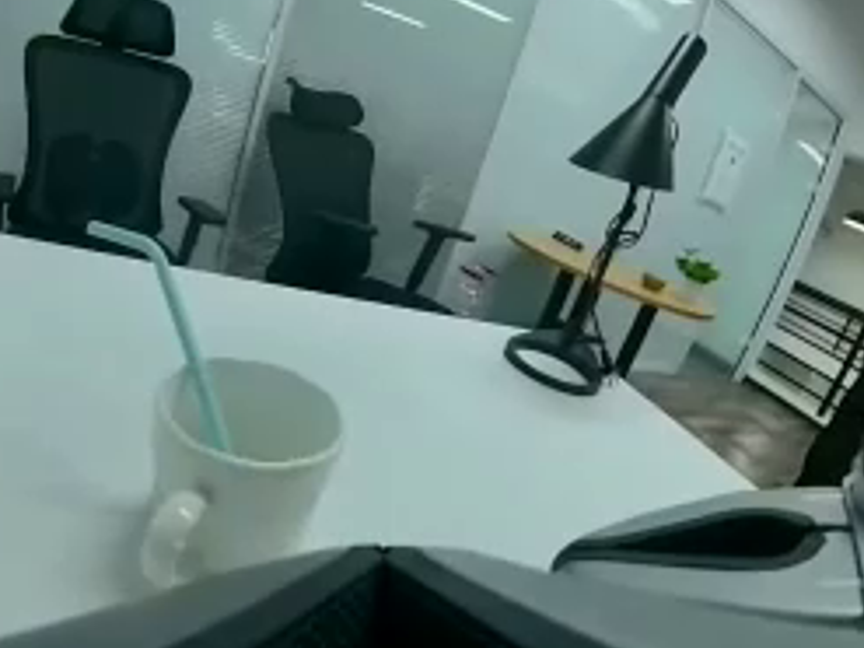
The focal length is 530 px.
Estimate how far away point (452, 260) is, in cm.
243.3
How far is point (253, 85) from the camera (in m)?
1.978
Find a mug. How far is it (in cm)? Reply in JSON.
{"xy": [239, 506], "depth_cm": 22.2}
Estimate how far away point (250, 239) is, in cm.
217.8
